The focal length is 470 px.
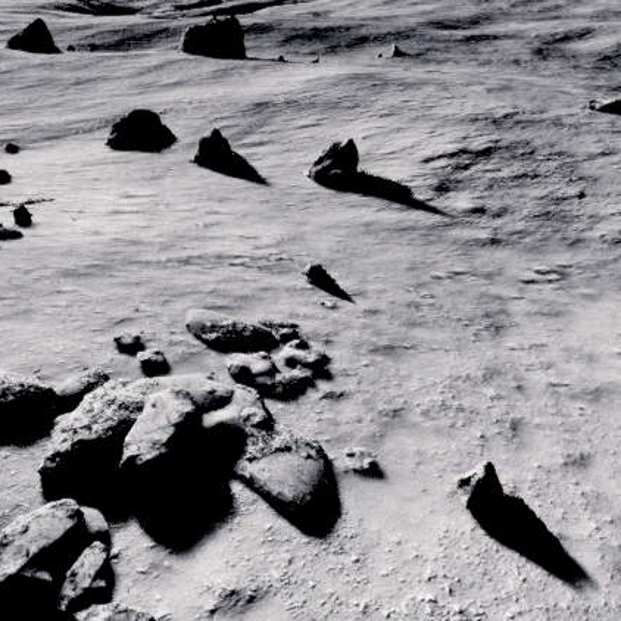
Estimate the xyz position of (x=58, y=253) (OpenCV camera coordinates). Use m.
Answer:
(-7.56, -1.72, 13.70)

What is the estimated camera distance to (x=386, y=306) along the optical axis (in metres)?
13.1

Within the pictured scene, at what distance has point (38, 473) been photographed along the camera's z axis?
20.0 ft

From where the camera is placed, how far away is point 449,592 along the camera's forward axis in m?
5.60

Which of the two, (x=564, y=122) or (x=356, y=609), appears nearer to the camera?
(x=356, y=609)

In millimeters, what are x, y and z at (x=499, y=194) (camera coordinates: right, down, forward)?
(9547, -5917, 23941)

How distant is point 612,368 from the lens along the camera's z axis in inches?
442

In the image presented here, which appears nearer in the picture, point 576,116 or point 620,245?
point 620,245

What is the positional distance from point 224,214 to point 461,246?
9653mm

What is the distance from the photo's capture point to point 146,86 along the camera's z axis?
59308 millimetres

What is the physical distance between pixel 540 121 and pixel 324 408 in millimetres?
36637

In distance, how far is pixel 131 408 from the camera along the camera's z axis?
7111mm

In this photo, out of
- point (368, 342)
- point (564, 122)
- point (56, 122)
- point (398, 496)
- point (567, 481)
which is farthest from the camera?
point (56, 122)

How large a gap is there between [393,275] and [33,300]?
10.2 meters

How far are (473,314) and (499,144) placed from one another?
22527 millimetres

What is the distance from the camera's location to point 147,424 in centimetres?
678

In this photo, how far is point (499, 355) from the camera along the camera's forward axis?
1128 centimetres

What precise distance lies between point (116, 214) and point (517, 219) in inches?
681

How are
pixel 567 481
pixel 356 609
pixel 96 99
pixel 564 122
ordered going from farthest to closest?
pixel 96 99 → pixel 564 122 → pixel 567 481 → pixel 356 609

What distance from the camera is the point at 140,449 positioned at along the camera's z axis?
20.8 ft

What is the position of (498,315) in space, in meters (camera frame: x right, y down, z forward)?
(5.20, 0.10, 13.37)

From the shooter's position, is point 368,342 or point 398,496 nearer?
point 398,496

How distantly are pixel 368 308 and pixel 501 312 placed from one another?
3.85 metres
